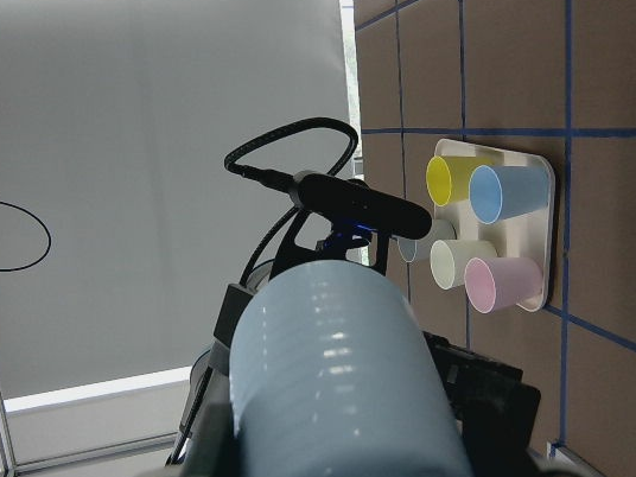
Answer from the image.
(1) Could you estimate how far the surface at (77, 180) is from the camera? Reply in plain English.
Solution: From the viewpoint of this photo, the surface at (77, 180) is 202.0 cm away.
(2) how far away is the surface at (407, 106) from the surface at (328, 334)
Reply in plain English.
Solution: A straight line from the surface at (328, 334) to the surface at (407, 106) would be 100.0 cm long.
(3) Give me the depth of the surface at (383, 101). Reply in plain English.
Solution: The surface at (383, 101) lies at roughly 119.8 cm from the camera.
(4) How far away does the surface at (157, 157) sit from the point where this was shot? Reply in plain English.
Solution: Looking through the camera, the surface at (157, 157) is about 207.2 cm away.
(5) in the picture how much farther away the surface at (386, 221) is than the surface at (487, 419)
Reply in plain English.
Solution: Relative to the surface at (487, 419), the surface at (386, 221) is further back by 19.0 cm.
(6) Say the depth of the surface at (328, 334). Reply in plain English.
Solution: From the look of it, the surface at (328, 334) is 14.6 cm from the camera.
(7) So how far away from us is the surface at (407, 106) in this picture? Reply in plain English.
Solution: The estimated depth of the surface at (407, 106) from the camera is 108.8 cm.
